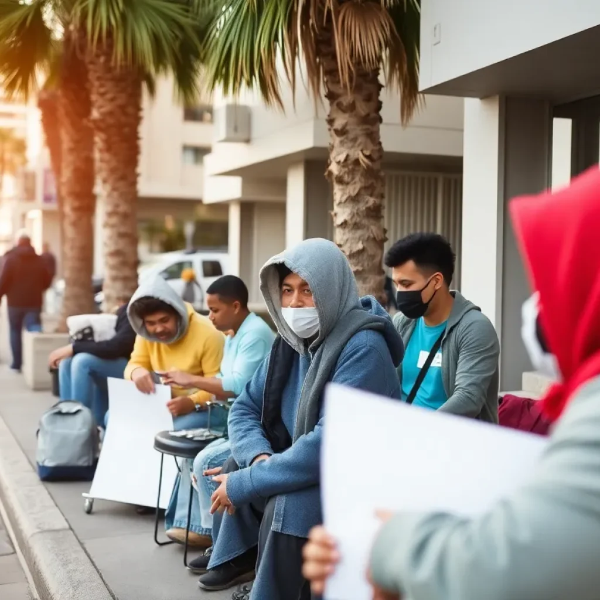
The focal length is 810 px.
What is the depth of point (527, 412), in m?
4.154
